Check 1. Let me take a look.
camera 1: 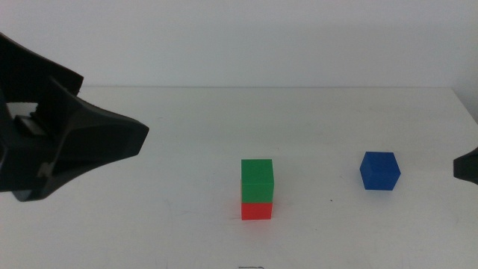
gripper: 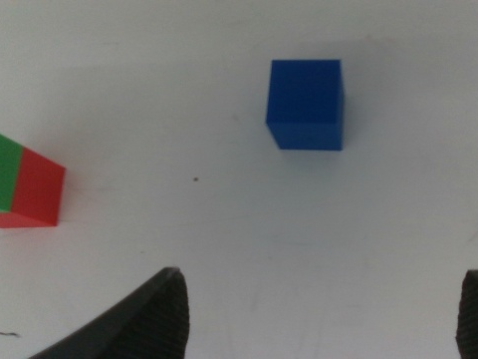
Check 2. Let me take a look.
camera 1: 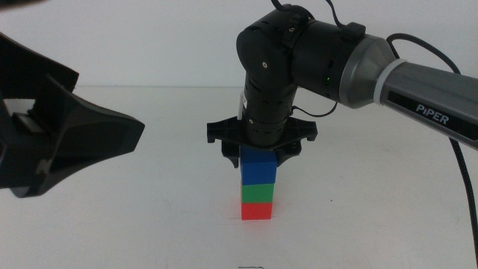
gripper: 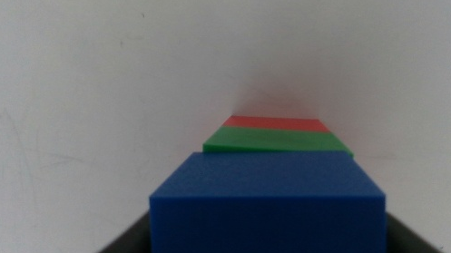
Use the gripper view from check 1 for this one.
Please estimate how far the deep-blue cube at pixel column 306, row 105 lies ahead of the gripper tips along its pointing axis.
Approximately 21.4 centimetres.
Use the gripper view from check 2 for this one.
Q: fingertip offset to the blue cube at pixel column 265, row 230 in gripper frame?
0.1 centimetres left, 1.3 centimetres up and 1.5 centimetres back, relative to the hand.
